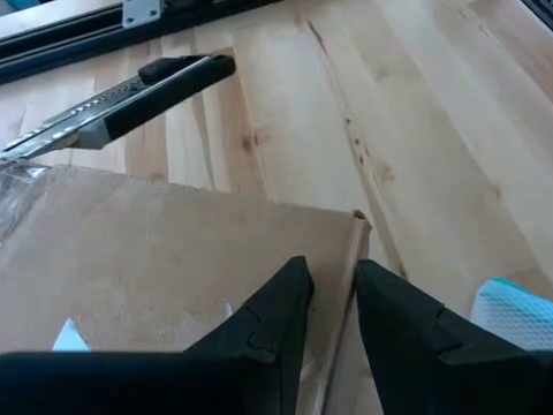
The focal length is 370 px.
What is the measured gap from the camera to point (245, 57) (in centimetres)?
42.6

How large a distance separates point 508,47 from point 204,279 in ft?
1.271

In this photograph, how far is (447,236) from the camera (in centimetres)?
27.3

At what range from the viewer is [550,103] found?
31.2 cm

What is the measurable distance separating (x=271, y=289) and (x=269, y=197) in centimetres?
24.3

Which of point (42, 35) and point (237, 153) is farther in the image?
point (42, 35)

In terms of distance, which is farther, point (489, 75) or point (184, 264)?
point (489, 75)

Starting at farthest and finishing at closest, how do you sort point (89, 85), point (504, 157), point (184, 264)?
point (89, 85) → point (504, 157) → point (184, 264)

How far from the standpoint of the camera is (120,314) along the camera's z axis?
123 mm

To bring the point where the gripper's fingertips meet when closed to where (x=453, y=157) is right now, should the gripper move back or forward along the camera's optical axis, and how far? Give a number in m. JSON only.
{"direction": "forward", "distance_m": 0.197}

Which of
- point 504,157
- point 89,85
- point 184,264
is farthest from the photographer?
point 89,85

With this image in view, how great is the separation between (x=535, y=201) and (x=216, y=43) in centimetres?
37.6

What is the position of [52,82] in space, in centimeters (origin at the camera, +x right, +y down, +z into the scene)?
(-27.8, -15.6, 47.7)

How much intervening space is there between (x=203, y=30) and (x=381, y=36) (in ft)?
0.720

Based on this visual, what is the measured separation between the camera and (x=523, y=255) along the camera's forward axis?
0.834 feet

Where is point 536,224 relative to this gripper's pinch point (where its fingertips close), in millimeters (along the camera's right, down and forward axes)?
(176, -8, 154)

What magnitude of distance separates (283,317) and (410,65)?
36.6 centimetres

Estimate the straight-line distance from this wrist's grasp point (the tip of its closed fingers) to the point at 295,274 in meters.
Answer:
0.021

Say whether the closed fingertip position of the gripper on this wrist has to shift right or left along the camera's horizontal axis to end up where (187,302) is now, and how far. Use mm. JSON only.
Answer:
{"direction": "left", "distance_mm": 44}

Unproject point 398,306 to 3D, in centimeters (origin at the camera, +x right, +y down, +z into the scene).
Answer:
(2.4, 1.9, 7.2)

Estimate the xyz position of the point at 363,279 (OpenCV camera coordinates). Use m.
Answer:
(0.021, 0.017, 0.089)

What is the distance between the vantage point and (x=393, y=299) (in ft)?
0.247

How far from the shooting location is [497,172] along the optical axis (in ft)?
0.953

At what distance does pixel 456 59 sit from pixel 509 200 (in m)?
0.164

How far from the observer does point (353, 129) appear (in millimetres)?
342

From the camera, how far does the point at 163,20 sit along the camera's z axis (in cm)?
46.9
